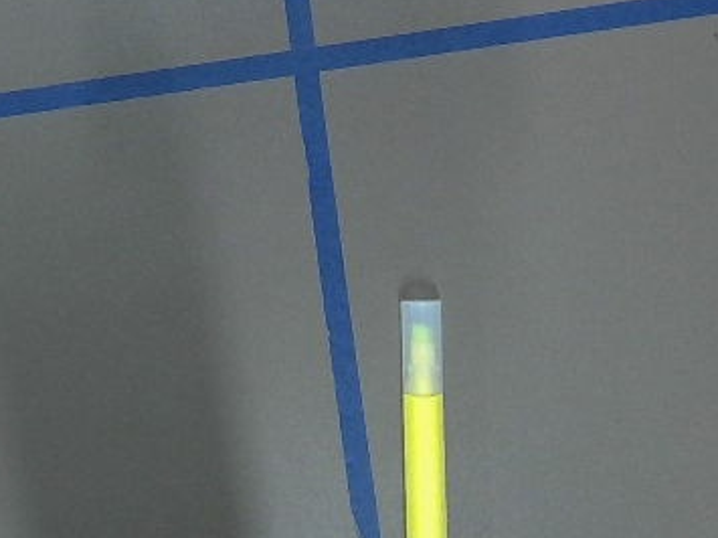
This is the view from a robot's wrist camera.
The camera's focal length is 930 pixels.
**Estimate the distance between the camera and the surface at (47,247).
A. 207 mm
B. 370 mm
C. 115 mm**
B. 370 mm

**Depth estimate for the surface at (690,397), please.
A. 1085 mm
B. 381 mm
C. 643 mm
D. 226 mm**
B. 381 mm

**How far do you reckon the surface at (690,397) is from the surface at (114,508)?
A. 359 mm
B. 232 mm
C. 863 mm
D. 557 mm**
B. 232 mm

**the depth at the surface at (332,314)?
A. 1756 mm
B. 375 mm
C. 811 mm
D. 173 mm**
B. 375 mm

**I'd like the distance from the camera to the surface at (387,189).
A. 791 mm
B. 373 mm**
B. 373 mm

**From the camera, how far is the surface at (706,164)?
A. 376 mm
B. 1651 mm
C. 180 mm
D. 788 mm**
A. 376 mm

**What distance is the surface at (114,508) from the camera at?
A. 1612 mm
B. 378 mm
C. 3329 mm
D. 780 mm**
B. 378 mm

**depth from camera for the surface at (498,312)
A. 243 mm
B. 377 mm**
B. 377 mm

